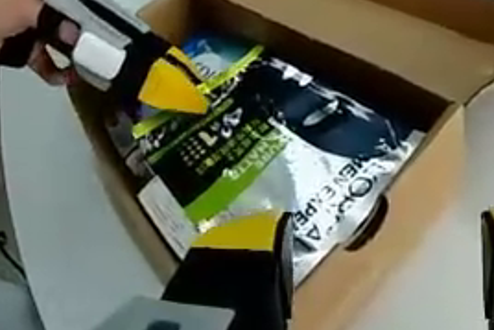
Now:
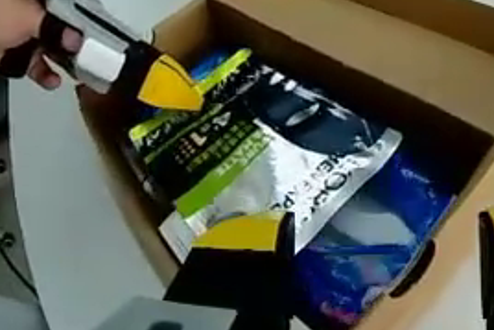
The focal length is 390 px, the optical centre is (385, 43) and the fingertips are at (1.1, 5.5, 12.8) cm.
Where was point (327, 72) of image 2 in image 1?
[297, 47]
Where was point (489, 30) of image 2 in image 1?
[456, 9]
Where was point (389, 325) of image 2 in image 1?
[351, 283]
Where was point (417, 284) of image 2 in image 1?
[373, 240]
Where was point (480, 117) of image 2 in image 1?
[437, 84]
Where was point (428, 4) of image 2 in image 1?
out of view
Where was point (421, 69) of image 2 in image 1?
[391, 47]
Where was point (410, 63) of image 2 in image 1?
[381, 42]
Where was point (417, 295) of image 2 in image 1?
[377, 253]
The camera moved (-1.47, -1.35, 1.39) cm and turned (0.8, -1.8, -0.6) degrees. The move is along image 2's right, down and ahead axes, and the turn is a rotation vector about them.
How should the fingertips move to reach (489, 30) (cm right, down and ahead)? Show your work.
Same point in image 1: (456, 9)
Lens distortion: too large to triangulate
Depth by eye ≈ 33.4 cm
Right of the camera ≈ 9.1 cm
Down from the camera ≈ -1.2 cm
Offset = (right, down, depth) - fingertips = (9.1, -1.2, 33.4) - (1.1, 5.5, 12.8) = (8.0, -6.7, 20.6) cm
Between the fingers? no
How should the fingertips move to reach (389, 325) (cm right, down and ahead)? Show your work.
Same point in image 1: (351, 283)
Lens distortion: too large to triangulate
Depth by eye ≈ 14.0 cm
Right of the camera ≈ 0.2 cm
Down from the camera ≈ 12.5 cm
Offset = (right, down, depth) - fingertips = (0.2, 12.5, 14.0) - (1.1, 5.5, 12.8) = (-0.9, 7.0, 1.2) cm
Between the fingers? no
